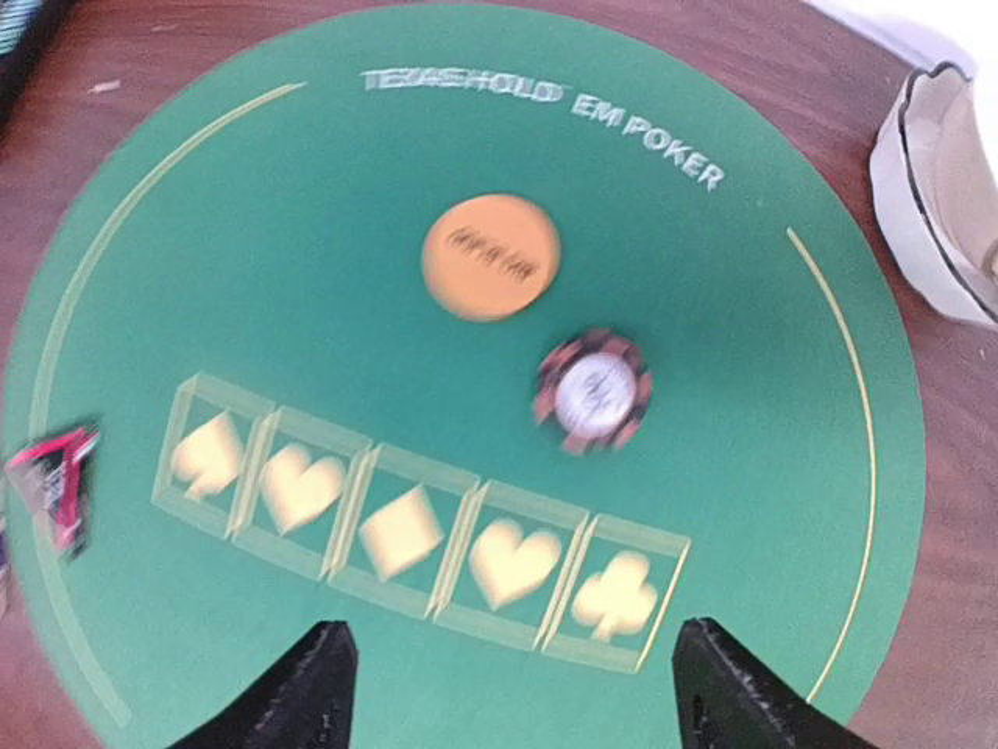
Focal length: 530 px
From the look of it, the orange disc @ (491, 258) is 206 millimeters from the camera.
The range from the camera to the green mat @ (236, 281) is 207 millimeters.
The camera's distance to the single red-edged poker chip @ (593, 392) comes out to 190 millimeters.
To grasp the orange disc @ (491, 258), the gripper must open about 55 millimeters.
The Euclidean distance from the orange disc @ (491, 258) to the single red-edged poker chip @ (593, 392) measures 66 millimeters.
